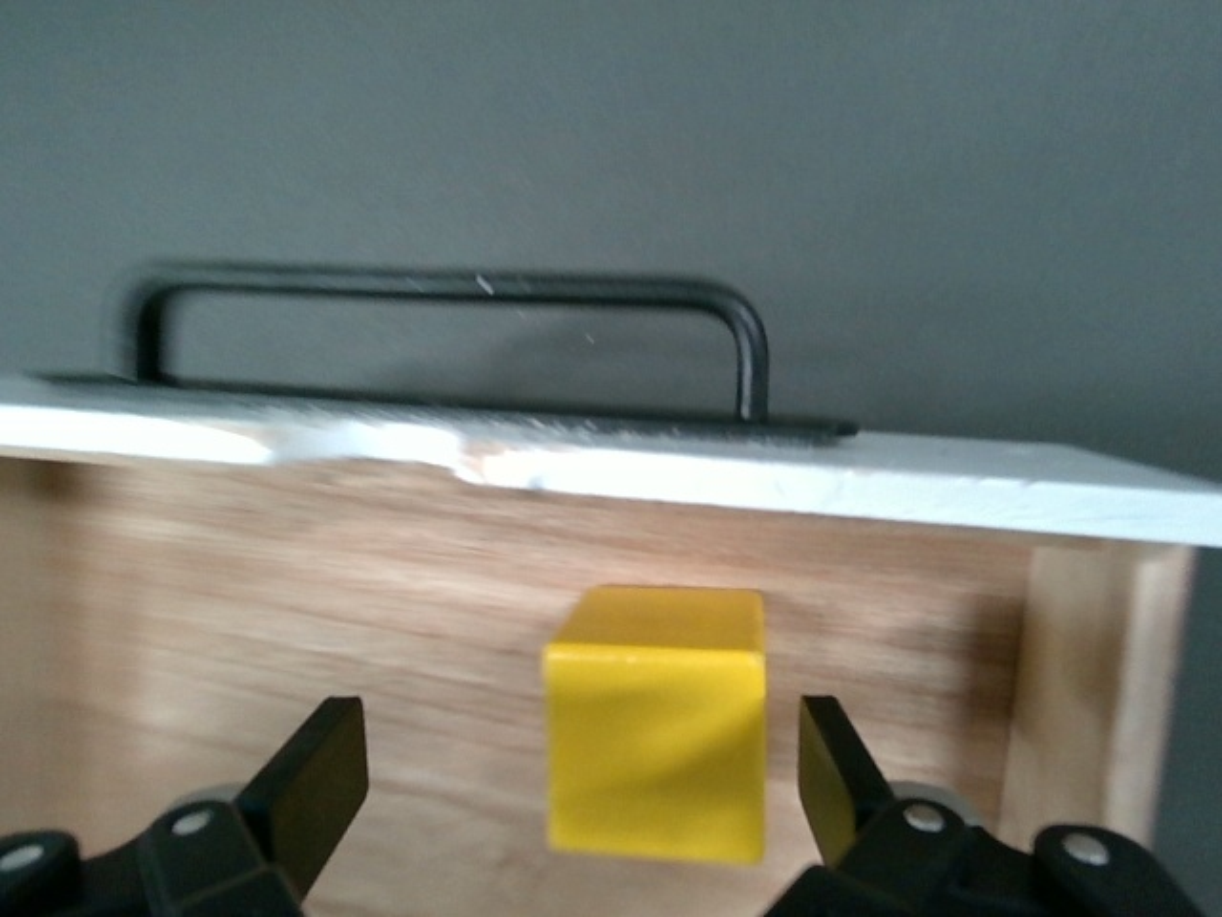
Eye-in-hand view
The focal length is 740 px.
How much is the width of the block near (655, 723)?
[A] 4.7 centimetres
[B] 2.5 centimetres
A

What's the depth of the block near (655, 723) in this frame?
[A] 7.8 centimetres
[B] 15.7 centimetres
B

